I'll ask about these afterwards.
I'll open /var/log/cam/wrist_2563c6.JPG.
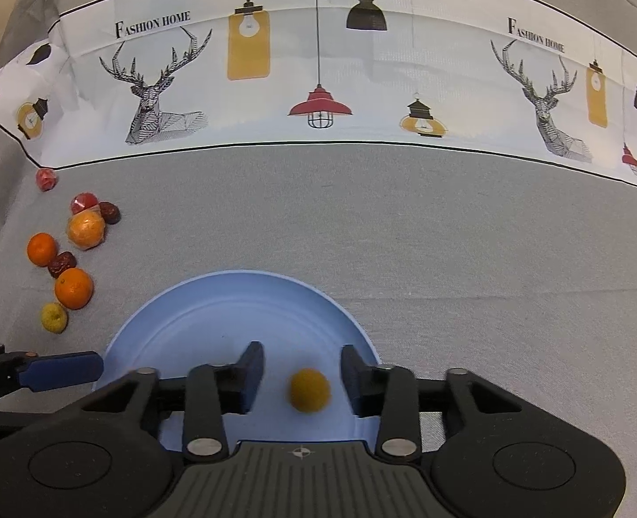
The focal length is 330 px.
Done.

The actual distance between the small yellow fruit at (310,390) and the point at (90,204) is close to 30.7 cm.
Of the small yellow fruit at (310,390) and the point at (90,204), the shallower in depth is the small yellow fruit at (310,390).
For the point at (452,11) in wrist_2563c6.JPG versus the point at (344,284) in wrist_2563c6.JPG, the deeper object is the point at (452,11) in wrist_2563c6.JPG.
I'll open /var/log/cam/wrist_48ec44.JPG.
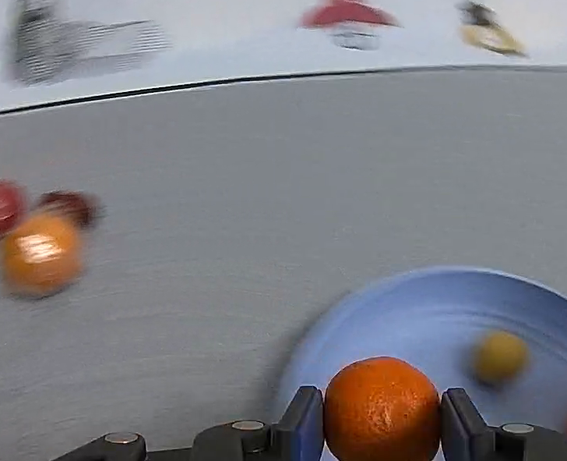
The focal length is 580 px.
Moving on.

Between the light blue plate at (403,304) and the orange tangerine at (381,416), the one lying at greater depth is the light blue plate.
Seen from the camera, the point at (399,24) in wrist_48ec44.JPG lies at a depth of 47.8 cm.
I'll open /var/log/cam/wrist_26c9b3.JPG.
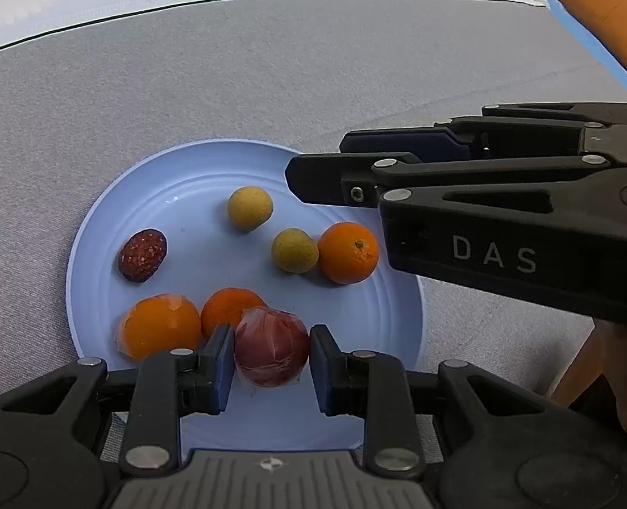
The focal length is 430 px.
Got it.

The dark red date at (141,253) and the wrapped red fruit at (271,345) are 11.3 cm apart.
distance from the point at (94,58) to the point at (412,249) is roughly 32.5 cm
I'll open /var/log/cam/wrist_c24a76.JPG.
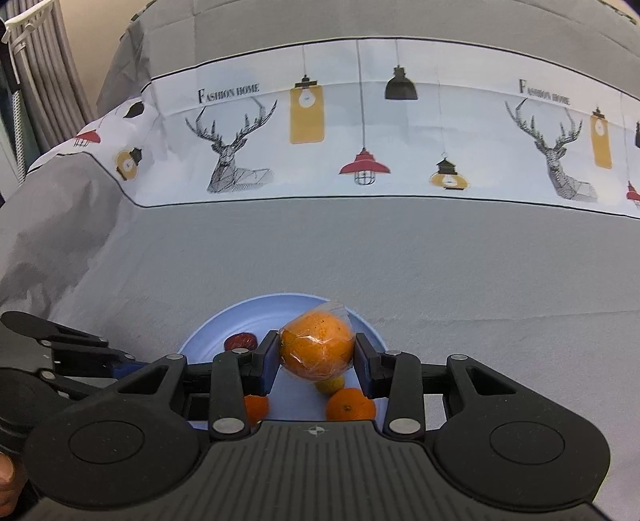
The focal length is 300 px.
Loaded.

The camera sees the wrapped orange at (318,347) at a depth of 12.8 cm.
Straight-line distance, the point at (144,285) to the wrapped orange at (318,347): 32.9 cm.
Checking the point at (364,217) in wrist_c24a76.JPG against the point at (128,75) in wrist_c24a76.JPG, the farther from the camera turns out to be the point at (128,75) in wrist_c24a76.JPG.
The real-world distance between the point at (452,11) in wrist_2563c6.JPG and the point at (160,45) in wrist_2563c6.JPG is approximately 44.6 cm.
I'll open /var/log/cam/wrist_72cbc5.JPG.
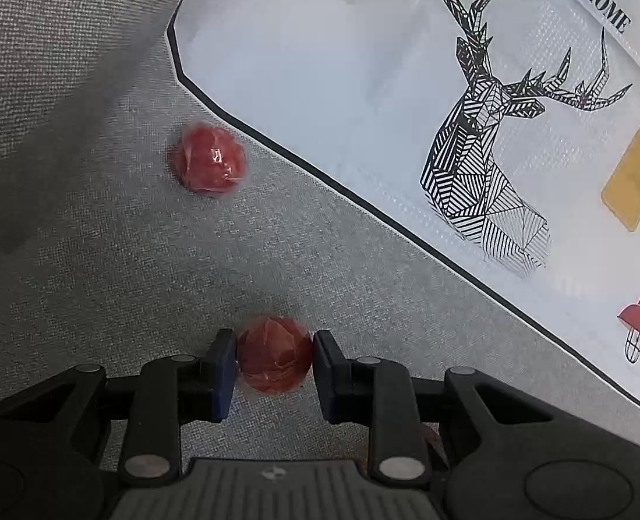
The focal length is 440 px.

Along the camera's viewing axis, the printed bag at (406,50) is 26.1 cm out.
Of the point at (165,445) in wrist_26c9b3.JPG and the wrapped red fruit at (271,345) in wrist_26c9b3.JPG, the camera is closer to the point at (165,445) in wrist_26c9b3.JPG.
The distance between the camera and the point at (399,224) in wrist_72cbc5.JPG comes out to 24.6 cm.
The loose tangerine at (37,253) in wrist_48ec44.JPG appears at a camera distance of 26.1 cm.
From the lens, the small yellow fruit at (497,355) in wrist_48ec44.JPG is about 25.9 cm away.
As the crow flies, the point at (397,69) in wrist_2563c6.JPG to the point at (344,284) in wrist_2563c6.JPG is 33.5 cm.
